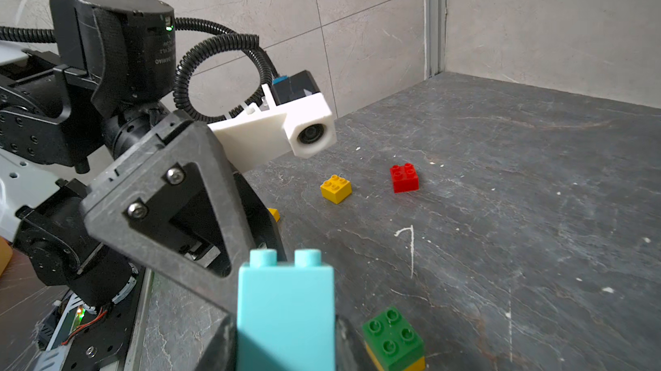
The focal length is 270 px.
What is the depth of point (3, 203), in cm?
26.3
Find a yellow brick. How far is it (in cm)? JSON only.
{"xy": [335, 189], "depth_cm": 39.0}
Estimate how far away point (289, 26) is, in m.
0.604
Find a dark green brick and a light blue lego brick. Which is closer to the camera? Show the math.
Dark green brick: at (395, 342), depth ≈ 19.4 cm
Light blue lego brick: at (284, 293), depth ≈ 8.7 cm
Depths: 8.7 < 19.4
Closer: light blue lego brick
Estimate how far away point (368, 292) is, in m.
0.276
